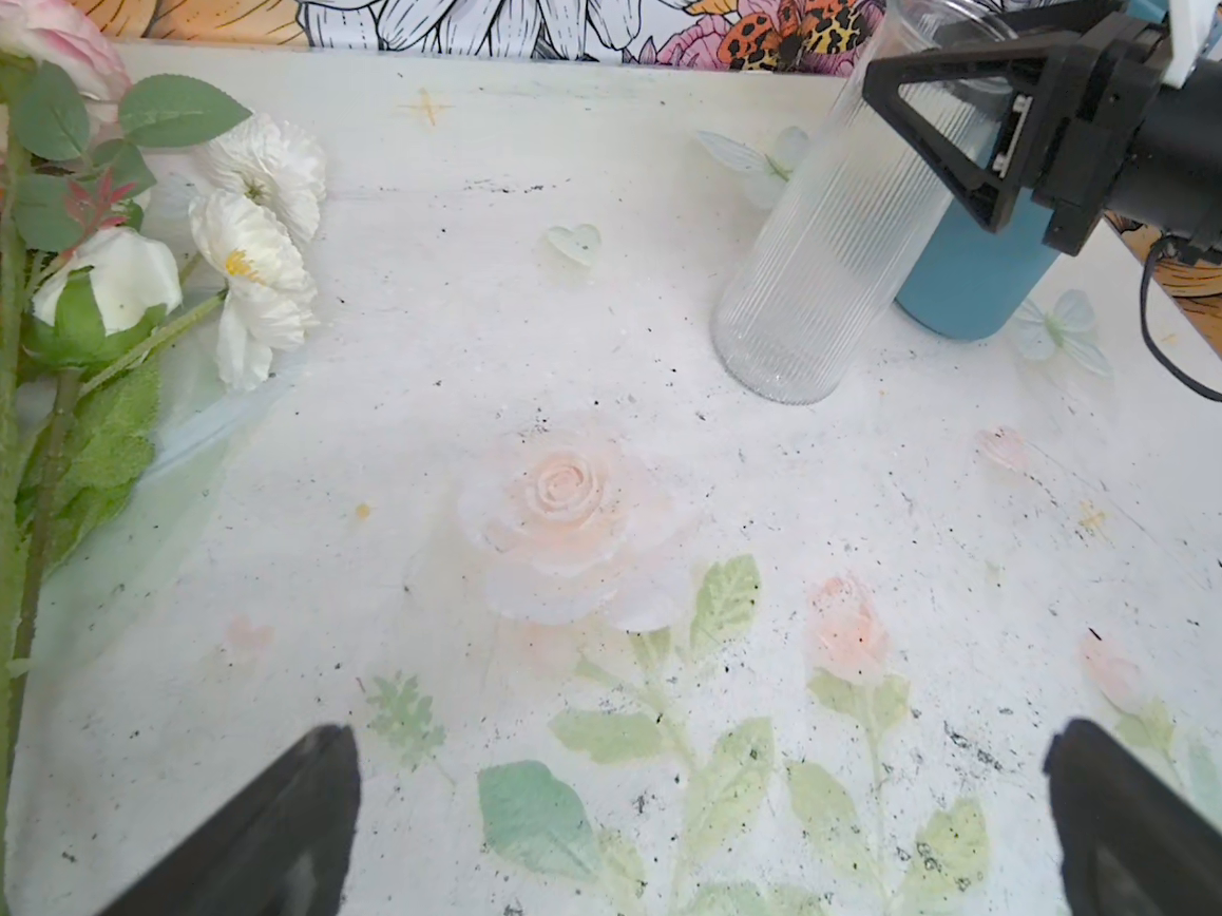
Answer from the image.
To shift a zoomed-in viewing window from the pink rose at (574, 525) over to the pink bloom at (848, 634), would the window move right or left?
right
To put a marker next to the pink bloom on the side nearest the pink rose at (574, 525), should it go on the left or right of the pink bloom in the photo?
left
